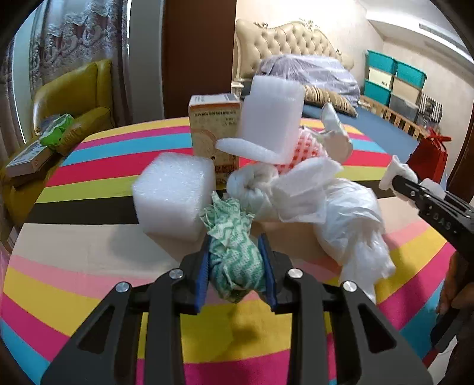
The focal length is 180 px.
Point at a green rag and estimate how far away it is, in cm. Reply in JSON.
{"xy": [236, 262], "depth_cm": 9.1}
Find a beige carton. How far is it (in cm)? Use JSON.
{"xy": [214, 115], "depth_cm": 15.8}
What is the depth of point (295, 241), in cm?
16.3
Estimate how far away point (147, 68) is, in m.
1.03
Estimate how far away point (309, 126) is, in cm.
40.1
